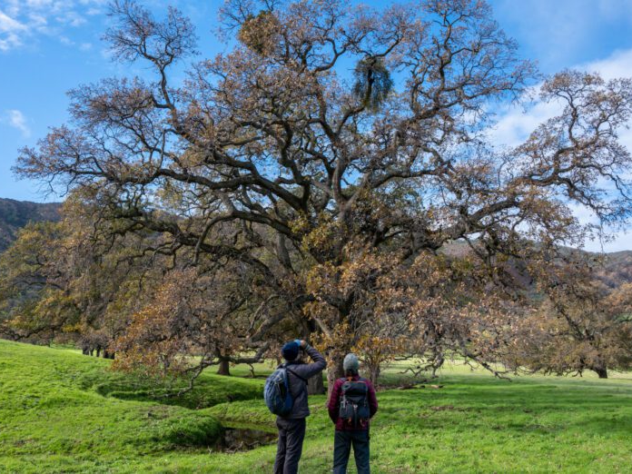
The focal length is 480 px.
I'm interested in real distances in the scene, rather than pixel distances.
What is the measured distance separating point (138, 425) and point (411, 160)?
49.2 feet

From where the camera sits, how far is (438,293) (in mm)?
16119

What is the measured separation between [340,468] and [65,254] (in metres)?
15.2

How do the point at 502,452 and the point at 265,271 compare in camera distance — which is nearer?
the point at 502,452

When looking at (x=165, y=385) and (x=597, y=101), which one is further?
(x=165, y=385)

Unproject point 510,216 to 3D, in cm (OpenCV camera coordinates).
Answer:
(728, -77, 1822)

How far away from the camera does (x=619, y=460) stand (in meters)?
11.5

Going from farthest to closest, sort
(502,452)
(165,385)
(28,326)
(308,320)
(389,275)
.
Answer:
(28,326), (165,385), (308,320), (389,275), (502,452)

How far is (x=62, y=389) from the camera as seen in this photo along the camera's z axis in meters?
21.2

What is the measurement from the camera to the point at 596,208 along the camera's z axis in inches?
773

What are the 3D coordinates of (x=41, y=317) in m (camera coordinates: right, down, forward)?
(-22.45, 6.56, 39.12)

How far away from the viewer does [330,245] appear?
18653 millimetres

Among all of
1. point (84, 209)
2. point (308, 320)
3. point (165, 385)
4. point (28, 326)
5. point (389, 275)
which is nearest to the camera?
point (389, 275)

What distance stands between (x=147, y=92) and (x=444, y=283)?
14.1 metres

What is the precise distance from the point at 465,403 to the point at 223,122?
15.7 meters

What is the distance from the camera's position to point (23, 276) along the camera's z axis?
42.3 meters

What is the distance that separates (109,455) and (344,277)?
878 cm

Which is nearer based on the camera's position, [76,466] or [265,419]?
[76,466]

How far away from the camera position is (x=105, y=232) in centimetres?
2074

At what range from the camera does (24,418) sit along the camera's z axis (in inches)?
672

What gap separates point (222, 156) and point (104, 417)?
10.9m

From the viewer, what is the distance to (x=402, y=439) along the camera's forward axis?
46.8 ft

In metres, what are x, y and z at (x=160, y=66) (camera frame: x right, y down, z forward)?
(-6.72, -7.34, 20.73)
